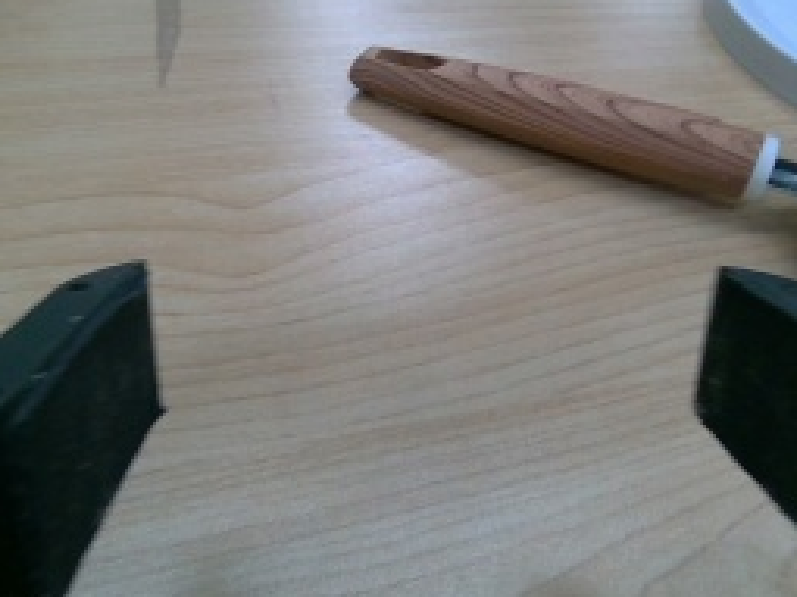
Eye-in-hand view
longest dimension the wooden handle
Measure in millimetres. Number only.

121

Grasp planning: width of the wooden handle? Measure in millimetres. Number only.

20

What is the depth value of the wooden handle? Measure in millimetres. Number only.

177

